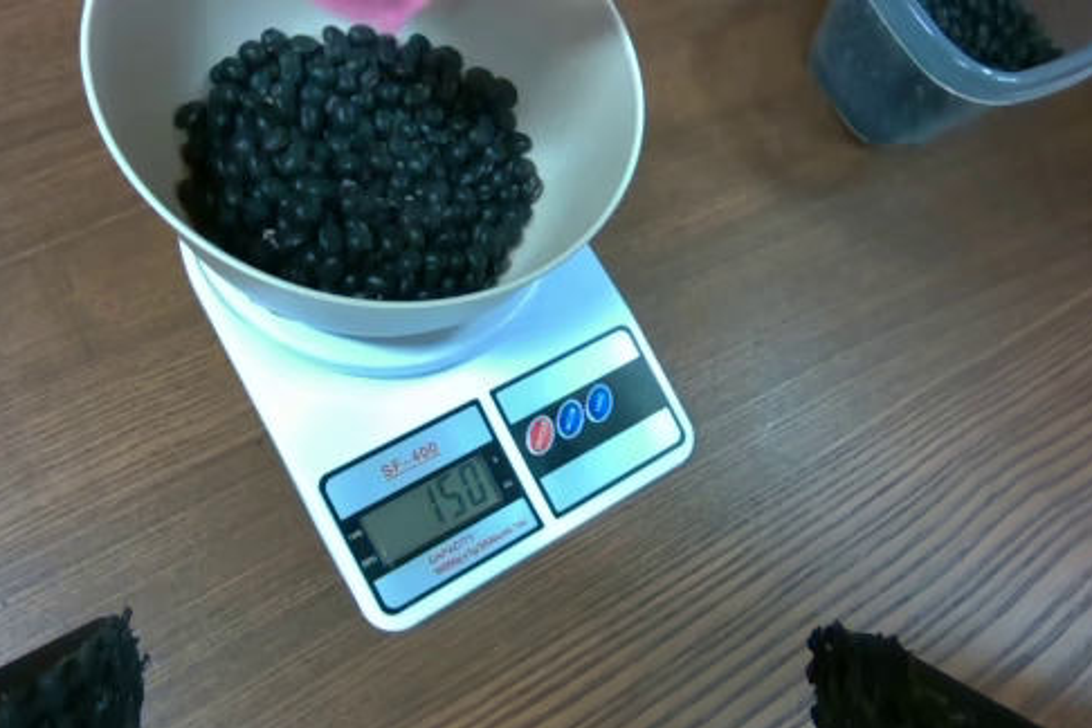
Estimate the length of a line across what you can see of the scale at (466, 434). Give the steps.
Physical size ≈ 14.9 cm
Edges: (277, 446), (604, 272)
Size in the image = sqrt((604 - 277)^2 + (446 - 272)^2) = 370 px
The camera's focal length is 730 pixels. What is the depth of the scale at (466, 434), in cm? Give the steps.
Distance = focal length * physical size / size in the image = 730 * 14.9 / 370 = 29.4 cm
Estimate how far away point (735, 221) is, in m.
0.359
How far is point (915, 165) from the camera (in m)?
0.397
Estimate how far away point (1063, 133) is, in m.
0.431
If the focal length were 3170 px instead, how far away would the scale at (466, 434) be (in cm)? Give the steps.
Distance = focal length * physical size / size in the image = 3170 * 14.9 / 370 = 127.7 cm
